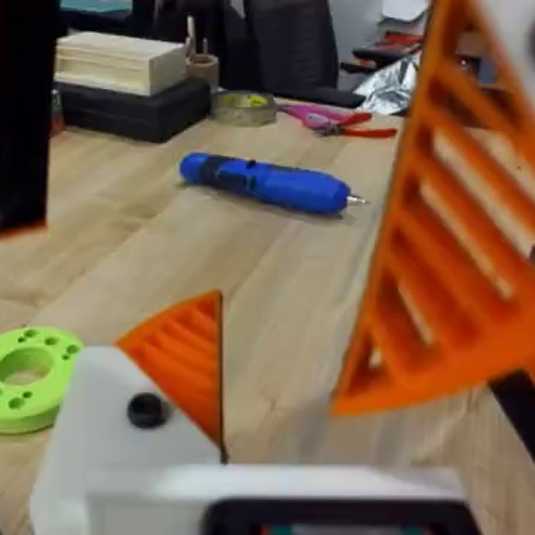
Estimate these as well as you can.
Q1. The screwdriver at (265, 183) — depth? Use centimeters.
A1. about 61.0 centimeters

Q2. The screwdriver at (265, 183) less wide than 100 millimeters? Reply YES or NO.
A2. YES

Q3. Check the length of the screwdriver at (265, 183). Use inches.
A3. about 8.8 inches

